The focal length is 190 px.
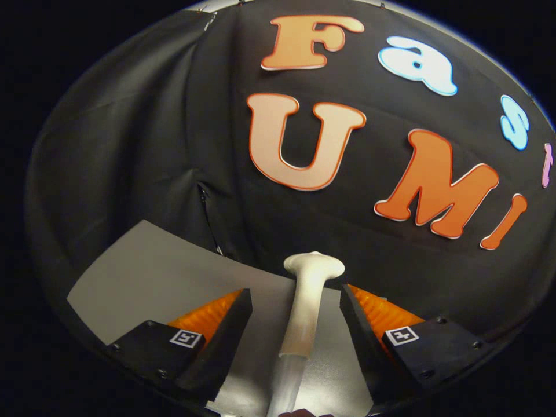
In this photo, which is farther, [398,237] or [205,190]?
[205,190]

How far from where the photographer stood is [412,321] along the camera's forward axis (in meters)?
0.068

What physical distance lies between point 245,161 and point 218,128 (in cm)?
16.3

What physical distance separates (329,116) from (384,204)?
0.305 m

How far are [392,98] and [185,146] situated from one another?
675 mm

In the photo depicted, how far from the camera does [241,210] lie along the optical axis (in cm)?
74.0

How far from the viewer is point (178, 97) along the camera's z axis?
0.471 metres

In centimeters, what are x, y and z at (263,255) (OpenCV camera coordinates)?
(-7.1, 25.0, 85.4)

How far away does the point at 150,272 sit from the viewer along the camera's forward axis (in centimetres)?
25.8

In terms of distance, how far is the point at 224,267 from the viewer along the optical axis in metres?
0.300

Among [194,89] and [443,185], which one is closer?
[443,185]

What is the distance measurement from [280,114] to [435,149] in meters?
0.415

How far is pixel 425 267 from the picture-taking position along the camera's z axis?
1.600 feet

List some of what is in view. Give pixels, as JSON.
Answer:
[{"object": "garment steamer", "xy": [305, 312]}]

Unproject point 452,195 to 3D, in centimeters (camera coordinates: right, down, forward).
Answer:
(46.2, -4.8, 34.5)

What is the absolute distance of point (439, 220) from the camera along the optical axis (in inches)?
15.71

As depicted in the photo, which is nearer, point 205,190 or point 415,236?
point 415,236

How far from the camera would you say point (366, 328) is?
0.075 m
